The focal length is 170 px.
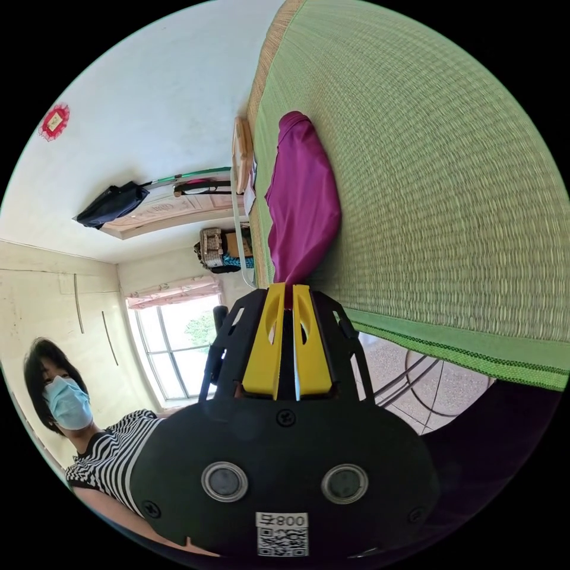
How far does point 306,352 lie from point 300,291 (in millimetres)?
48

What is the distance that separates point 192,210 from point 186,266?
1317 mm

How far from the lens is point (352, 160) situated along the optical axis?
14.2 cm

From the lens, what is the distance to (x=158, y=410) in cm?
254.7

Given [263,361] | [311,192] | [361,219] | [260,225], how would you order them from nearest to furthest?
[263,361]
[361,219]
[311,192]
[260,225]

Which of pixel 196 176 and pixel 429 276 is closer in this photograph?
pixel 429 276

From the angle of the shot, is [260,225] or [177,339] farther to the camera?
[177,339]

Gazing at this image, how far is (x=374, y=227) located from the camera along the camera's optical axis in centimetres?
13.7

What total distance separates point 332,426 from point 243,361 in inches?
1.75

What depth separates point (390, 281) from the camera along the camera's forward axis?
129 mm

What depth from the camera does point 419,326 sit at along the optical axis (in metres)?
0.103

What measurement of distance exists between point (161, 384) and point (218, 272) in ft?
10.088

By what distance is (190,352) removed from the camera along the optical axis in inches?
116.18

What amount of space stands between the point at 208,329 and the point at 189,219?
2.064 metres

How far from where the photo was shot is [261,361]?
69 millimetres

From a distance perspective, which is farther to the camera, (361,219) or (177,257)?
(177,257)

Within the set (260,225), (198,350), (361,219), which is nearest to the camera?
(361,219)

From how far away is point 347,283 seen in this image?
19.2 cm

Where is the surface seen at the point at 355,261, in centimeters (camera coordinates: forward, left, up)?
(17.3, -7.6, 3.3)

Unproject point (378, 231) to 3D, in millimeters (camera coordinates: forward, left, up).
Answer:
(134, -85, 56)

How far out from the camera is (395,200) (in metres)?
0.107

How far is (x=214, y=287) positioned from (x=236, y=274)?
0.457 meters

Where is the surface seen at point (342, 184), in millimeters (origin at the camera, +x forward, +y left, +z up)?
(171, -68, 129)
